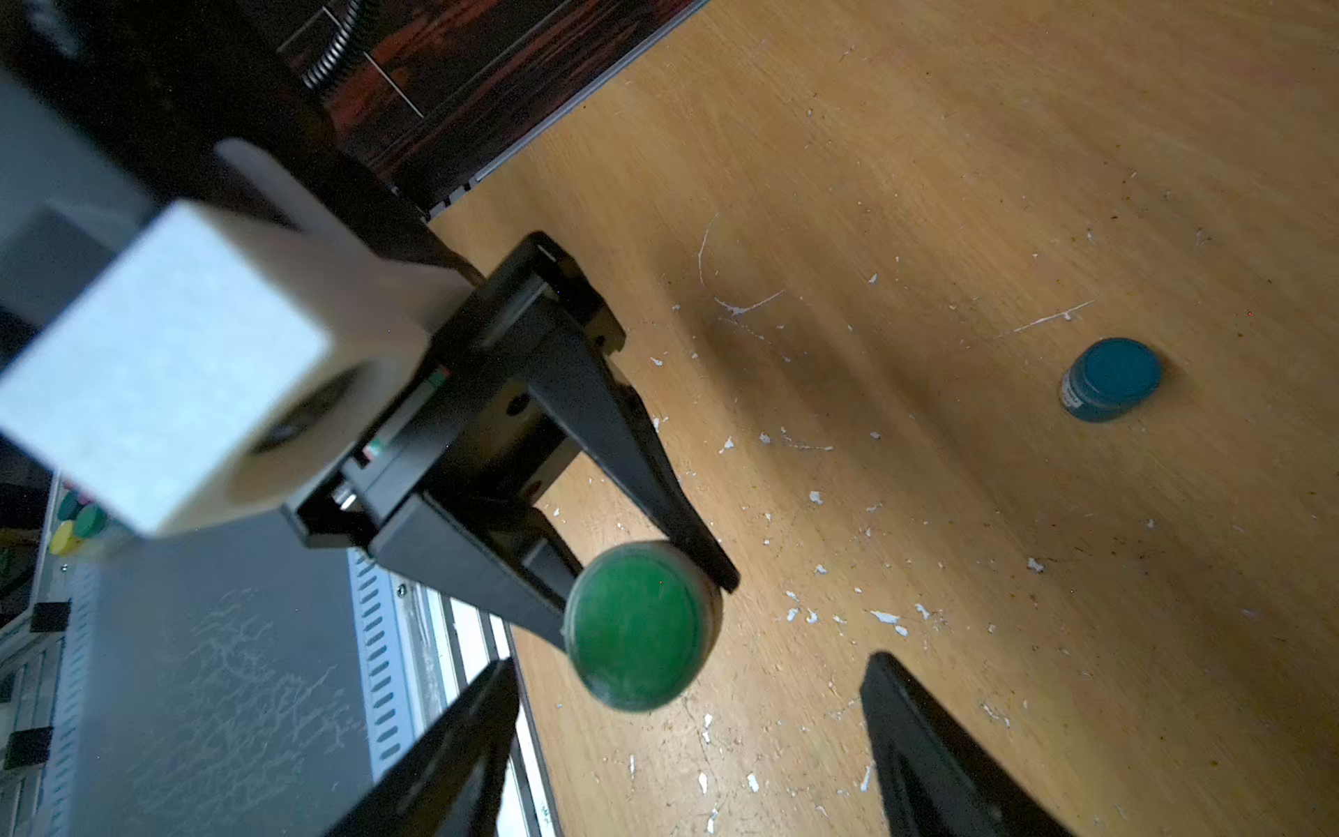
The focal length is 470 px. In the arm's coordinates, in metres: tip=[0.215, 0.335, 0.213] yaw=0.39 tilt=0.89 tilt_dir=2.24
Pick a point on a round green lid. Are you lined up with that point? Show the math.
Round green lid: at (638, 628)
Going straight down, the gripper lands at: (790, 639)
Offset right in the picture ≈ -0.008 m
Offset up in the picture ≈ 0.009 m
Picture right, in the arm's axes = (cos(yaw), sin(yaw)) = (cos(0.39), sin(0.39)) = (0.925, 0.380)
Picture up, in the arm's axes = (-sin(yaw), cos(yaw)) = (-0.380, 0.925)
Move = offset right × picture right + offset up × picture up = -0.008 × (0.925, 0.380) + 0.009 × (-0.380, 0.925) = (-0.011, 0.005) m
Target = tip + move = (0.215, 0.335) + (-0.011, 0.005) = (0.204, 0.340) m
Distance to move = √((-0.011)² + 0.005²) = 0.012 m
Lined up (within 0.02 m)? 0.012 < 0.02, so yes
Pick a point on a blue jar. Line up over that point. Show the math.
Blue jar: at (1113, 379)
Going straight down, the gripper lands at: (790, 639)
Offset right in the picture ≈ 0.171 m
Offset up in the picture ≈ 0.116 m
Picture right, in the arm's axes = (cos(yaw), sin(yaw)) = (cos(0.39), sin(0.39)) = (0.925, 0.380)
Picture up, in the arm's axes = (-sin(yaw), cos(yaw)) = (-0.380, 0.925)
Move = offset right × picture right + offset up × picture up = 0.171 × (0.925, 0.380) + 0.116 × (-0.380, 0.925) = (0.114, 0.172) m
Target = tip + move = (0.215, 0.335) + (0.114, 0.172) = (0.329, 0.507) m
Distance to move = √(0.114² + 0.172²) = 0.206 m
Lined up before the move (within 0.02 m)? 0.206 ≥ 0.02, so no
